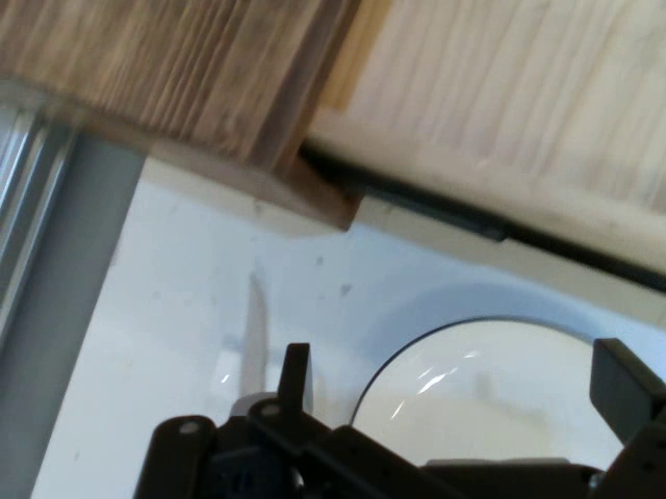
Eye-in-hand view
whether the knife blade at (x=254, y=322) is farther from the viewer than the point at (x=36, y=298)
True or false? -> false
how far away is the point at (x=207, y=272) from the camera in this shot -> 45.5 centimetres
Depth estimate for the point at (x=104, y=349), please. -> 46.6 centimetres
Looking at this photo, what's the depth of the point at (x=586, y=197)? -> 29.7 centimetres
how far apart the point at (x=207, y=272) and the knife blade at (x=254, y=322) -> 5.3 centimetres
